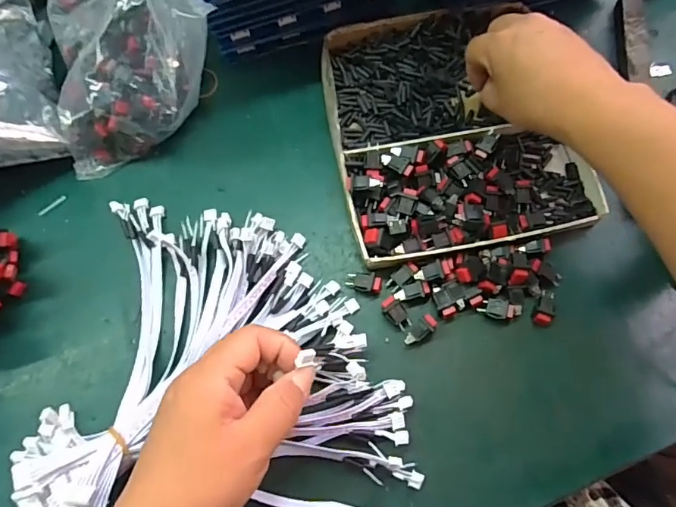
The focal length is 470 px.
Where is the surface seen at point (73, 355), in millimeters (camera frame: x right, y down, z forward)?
(-180, 70, 350)

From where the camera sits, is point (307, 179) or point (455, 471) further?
point (307, 179)

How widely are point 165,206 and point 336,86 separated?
0.541 feet

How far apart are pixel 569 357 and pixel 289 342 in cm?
20.0

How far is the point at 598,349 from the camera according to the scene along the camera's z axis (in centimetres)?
32.4

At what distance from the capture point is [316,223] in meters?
0.366

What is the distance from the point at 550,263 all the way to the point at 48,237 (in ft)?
1.231

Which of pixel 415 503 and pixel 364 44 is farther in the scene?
pixel 364 44

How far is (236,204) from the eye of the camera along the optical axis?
0.381 meters

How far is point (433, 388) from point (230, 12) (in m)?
0.321

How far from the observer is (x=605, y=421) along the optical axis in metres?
0.307

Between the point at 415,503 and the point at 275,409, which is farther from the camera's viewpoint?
the point at 415,503

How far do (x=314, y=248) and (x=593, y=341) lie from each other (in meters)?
0.215

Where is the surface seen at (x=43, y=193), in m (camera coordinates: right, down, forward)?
(-0.224, -0.047, 0.392)

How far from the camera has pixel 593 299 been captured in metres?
0.333

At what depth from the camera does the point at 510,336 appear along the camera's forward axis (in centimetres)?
33.2

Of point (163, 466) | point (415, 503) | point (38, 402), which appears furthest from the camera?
point (38, 402)

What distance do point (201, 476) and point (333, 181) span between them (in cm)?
22.6

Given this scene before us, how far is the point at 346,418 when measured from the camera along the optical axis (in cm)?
30.7

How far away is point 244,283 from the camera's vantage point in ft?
1.114

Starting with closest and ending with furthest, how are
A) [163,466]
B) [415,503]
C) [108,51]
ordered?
[163,466]
[415,503]
[108,51]

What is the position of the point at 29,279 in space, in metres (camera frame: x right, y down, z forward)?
(-0.221, 0.018, 0.370)

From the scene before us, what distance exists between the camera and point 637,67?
1.243 ft
